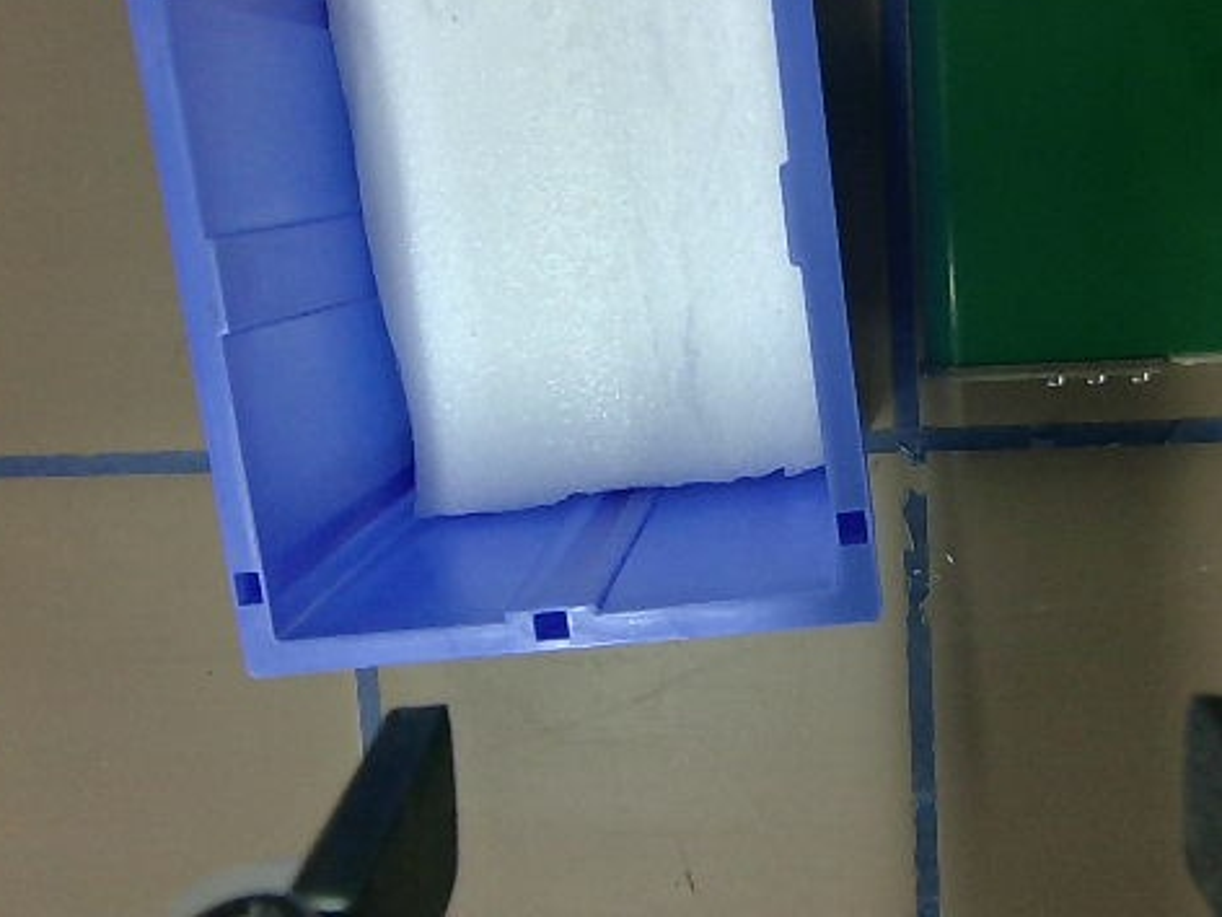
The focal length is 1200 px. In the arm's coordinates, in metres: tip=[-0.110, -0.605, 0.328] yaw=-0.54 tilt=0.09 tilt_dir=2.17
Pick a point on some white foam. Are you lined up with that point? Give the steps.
White foam: pixel (550, 3)
Going straight down, the gripper lands at: (821, 442)
Offset right in the picture ~ -0.099 m
Offset up in the picture ~ 0.149 m
Picture right, in the arm's axes = (cos(yaw), sin(yaw)) = (cos(-0.54), sin(-0.54)) = (0.858, -0.514)
Picture up, in the arm's axes = (-sin(yaw), cos(yaw)) = (0.514, 0.858)
Move = offset right * picture right + offset up * picture up = -0.099 * (0.858, -0.514) + 0.149 * (0.514, 0.858) = (-0.008, 0.179) m
New position = tip + move = (-0.110, -0.605) + (-0.008, 0.179) = (-0.118, -0.426) m
Length of the move = sqrt((-0.008)**2 + 0.179**2) = 0.179 m
Lined up (within 0.02 m)? 0.179 >= 0.02, so no
